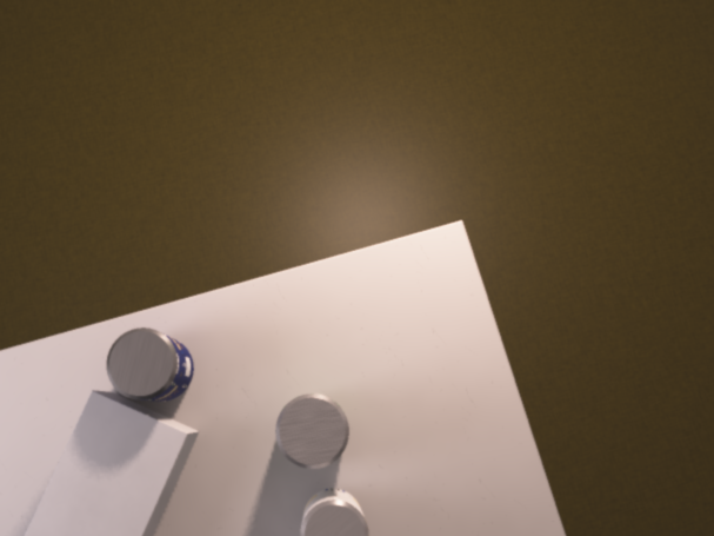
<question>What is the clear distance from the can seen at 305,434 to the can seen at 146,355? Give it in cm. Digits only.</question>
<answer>11.3</answer>
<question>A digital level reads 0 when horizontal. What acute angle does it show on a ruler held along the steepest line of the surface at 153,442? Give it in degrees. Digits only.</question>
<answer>0</answer>
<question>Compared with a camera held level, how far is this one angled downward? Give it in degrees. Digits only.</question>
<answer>79</answer>
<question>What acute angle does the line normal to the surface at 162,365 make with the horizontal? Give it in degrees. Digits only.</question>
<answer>90</answer>
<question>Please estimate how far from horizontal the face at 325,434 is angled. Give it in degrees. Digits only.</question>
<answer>0</answer>
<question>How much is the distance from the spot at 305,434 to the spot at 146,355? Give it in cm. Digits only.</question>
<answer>18.0</answer>
